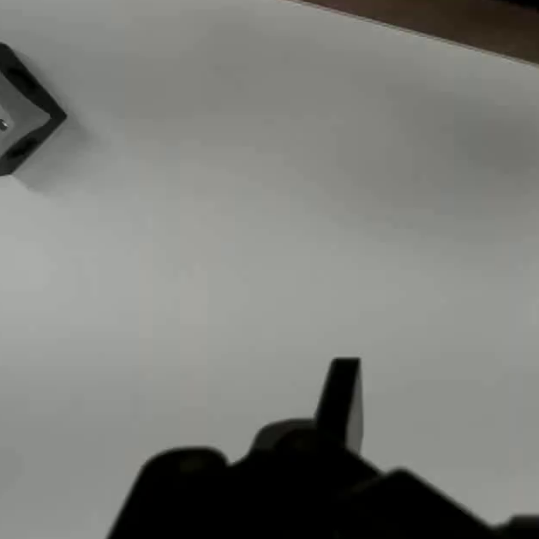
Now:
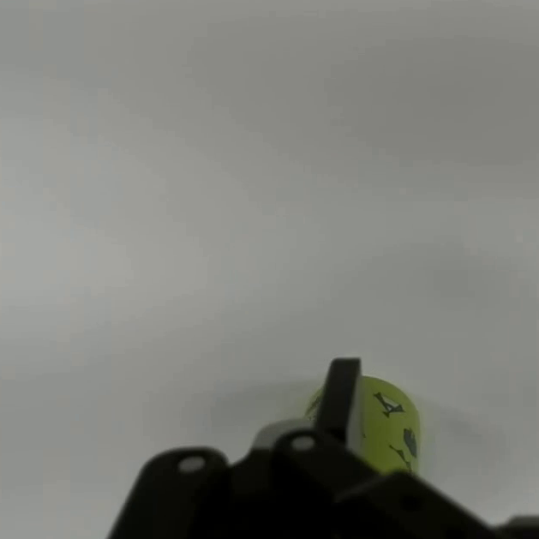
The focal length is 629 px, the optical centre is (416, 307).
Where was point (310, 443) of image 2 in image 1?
on the gripper
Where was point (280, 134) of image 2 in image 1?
[504, 390]
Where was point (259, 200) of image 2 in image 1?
[475, 425]
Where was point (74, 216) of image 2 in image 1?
hidden
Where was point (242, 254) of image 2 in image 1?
[452, 455]
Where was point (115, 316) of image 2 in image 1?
hidden
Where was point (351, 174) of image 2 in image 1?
out of view
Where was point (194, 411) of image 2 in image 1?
out of view
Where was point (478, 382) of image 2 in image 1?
out of view
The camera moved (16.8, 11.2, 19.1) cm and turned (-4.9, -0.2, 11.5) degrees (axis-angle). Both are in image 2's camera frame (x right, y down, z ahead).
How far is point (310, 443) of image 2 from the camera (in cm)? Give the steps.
In image 1: it moves with the camera, so can't triangulate
Depth ≈ 11.5 cm
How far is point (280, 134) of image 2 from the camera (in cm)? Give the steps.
In image 1: (504, 390)
Lens distortion: small
Corrected for the turn = (504, 390) rotated by (4.9, 0.2, -11.5) degrees = (515, 317)
Parallax in x = 515 − 280 = 235 px
Pixels from centre = 515 − 416 = 99 px
Depth = (focal length × move right − pixels from centre × move ahead) ÷ parallax = (629 × 16.8 − 99 × 19.1) ÷ 235 = (10567.2 − 1890.9) ÷ 235 = 8676.3 ÷ 235 = 36.9 cm
